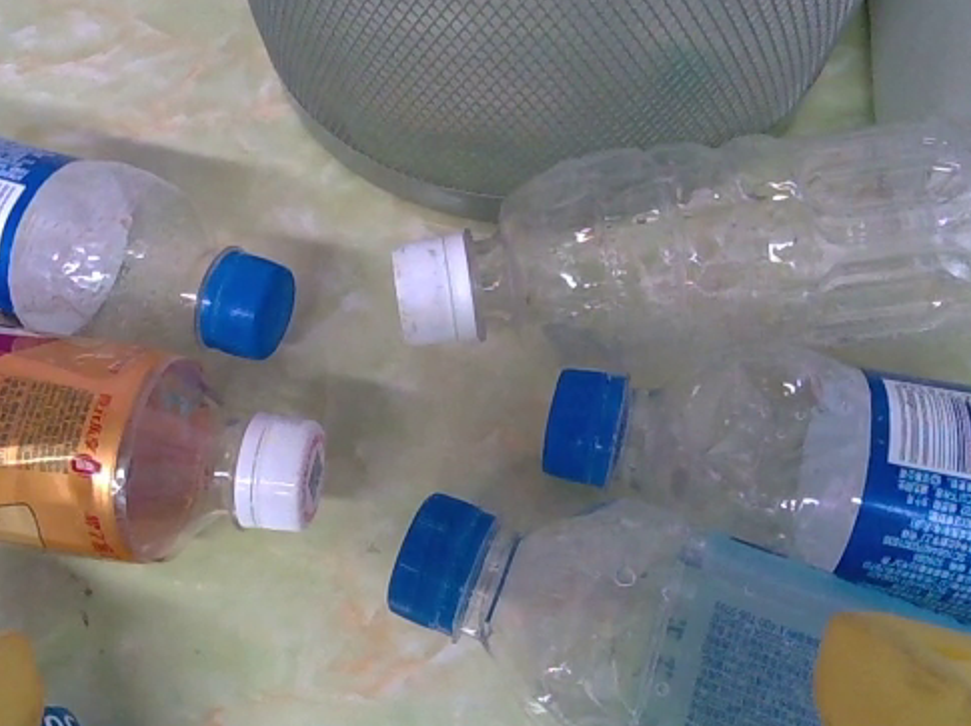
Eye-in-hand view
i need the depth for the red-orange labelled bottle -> 188 mm
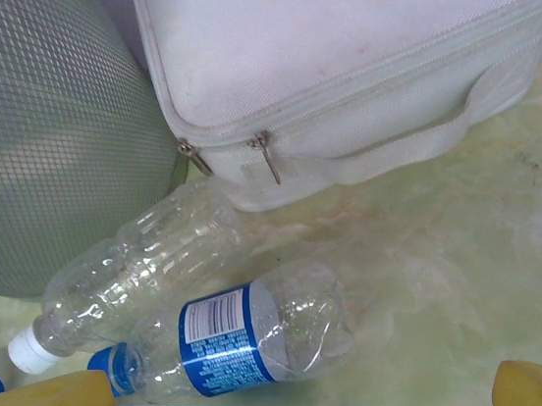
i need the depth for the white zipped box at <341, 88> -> 200 mm
